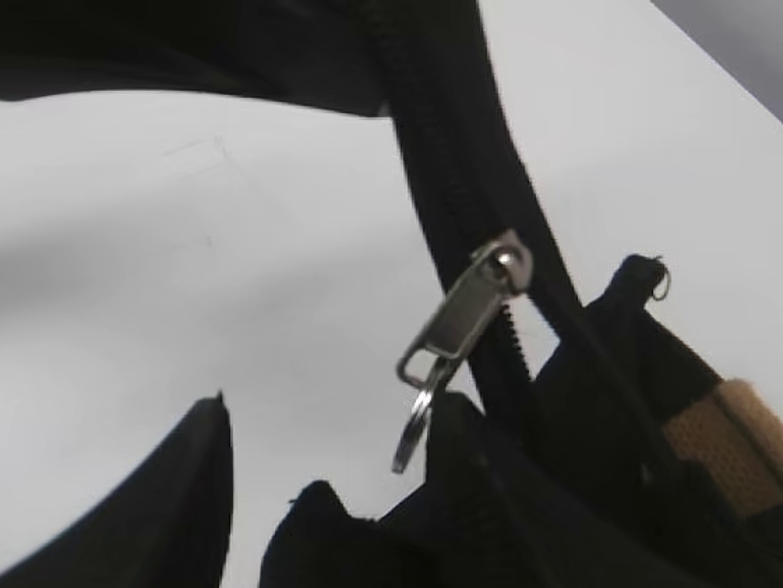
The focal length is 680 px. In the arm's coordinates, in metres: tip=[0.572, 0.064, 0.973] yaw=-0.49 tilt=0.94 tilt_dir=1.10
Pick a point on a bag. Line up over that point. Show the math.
Bag: pixel (592, 524)
Spot straight below the gripper: (335, 494)
Offset right in the picture ≈ 0.030 m
Offset up in the picture ≈ -0.020 m
Picture right, in the arm's axes = (cos(yaw), sin(yaw)) = (cos(-0.49), sin(-0.49)) = (0.882, -0.471)
Picture up, in the arm's axes = (-sin(yaw), cos(yaw)) = (0.471, 0.882)
Move = offset right · picture right + offset up · picture up = 0.030 · (0.882, -0.471) + (-0.020) · (0.471, 0.882) = (0.017, -0.032) m
Target = tip + move = (0.572, 0.064) + (0.017, -0.032) = (0.589, 0.032) m
Distance to move = √(0.017² + (-0.032)²) = 0.036 m
Lined up before the move (within 0.02 m)? 0.036 ≥ 0.02, so no
